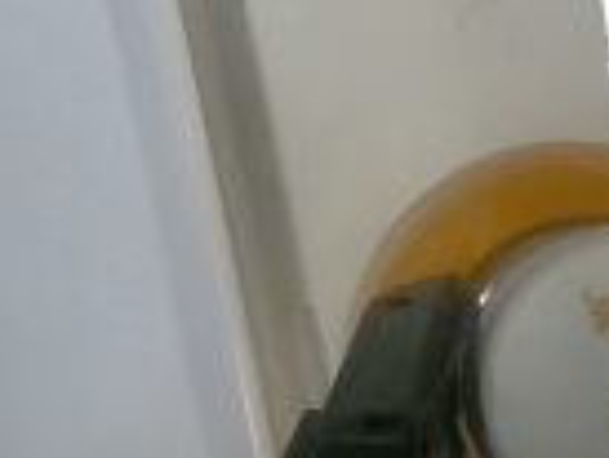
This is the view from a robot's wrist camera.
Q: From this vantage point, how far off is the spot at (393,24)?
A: 26.3 centimeters.
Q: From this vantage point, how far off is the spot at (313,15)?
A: 26.5 centimeters.
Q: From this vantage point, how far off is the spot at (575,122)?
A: 25.8 centimeters.
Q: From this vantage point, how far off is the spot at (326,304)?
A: 25.7 centimeters.
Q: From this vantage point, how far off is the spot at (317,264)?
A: 25.9 centimeters.
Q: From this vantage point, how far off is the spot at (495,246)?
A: 12.1 centimeters.
